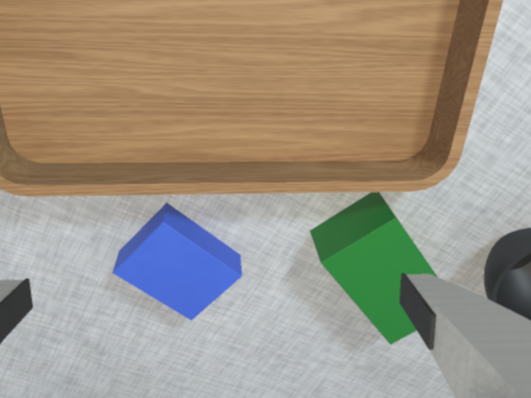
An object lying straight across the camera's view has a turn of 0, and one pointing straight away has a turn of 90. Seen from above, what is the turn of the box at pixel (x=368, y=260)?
55°
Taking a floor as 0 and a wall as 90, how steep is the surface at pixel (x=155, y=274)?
0°
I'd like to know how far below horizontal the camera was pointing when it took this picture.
58°
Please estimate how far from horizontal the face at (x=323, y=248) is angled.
90°
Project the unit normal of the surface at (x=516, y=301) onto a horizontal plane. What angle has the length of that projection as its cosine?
28°
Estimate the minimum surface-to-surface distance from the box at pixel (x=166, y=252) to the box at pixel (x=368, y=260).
0.062 m
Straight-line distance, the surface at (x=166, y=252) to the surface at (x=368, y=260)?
0.154 m
